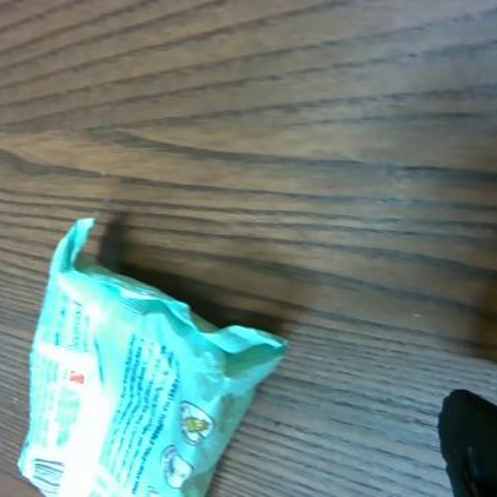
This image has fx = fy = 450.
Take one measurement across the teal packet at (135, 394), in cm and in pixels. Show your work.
Real span ≈ 6.8 cm
Endpoints: (34, 337), (225, 445)
Span in pixels = √((225 − 34)² + (445 − 337)²) = 219 px
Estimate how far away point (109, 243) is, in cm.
15.8
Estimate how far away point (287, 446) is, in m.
0.14
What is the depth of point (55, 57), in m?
0.15
